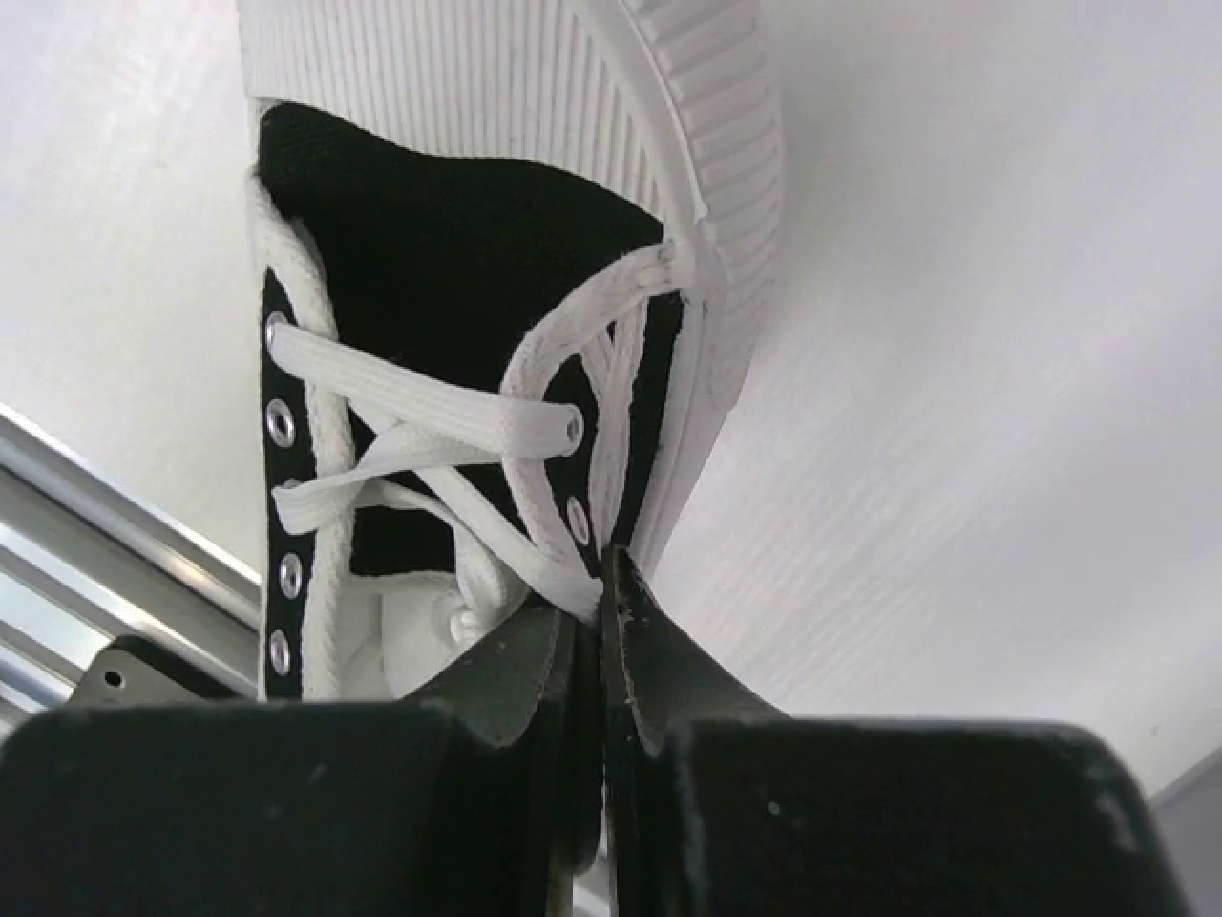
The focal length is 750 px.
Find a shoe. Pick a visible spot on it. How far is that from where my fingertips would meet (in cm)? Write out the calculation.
Where the fingertips would meet: pixel (592, 566), depth ≈ 14.9 cm
Shoe: pixel (516, 199), depth ≈ 11.8 cm
Forward = object depth - fingertip depth = 11.8 - 14.9 = -3.1 cm
Right of the fingertips ≈ -1.1 cm
Down from the fingertips ≈ -6.2 cm
Total distance = √(forward² + right² + down²) = √((-3.1)² + (-1.1)² + (-6.2)²) = 7.0 cm
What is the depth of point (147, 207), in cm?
22.8
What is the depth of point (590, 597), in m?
0.113
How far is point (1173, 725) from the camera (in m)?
0.269
